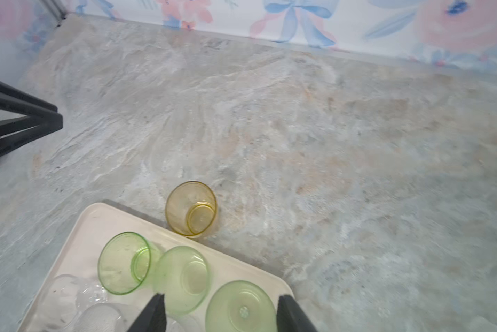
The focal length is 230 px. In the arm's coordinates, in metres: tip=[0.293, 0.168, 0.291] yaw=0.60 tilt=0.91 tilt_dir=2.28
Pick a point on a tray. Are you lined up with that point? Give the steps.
Tray: at (103, 221)
Where the gripper would land, going straight down: (242, 296)
Error right in the picture ≈ -0.246 m
Error up in the picture ≈ 0.113 m
Picture right, in the arm's axes = (cos(yaw), sin(yaw)) = (cos(0.60), sin(0.60)) = (0.825, 0.565)
Picture up, in the arm's axes = (-sin(yaw), cos(yaw)) = (-0.565, 0.825)
Move = error right × picture right + error up × picture up = -0.246 × (0.825, 0.565) + 0.113 × (-0.565, 0.825) = (-0.267, -0.046) m
Goal = tip + move = (0.293, 0.168) + (-0.267, -0.046) = (0.026, 0.122) m
Length of the move = √((-0.267)² + (-0.046)²) = 0.271 m
Lined up (within 0.02 m)? 0.271 ≥ 0.02, so no
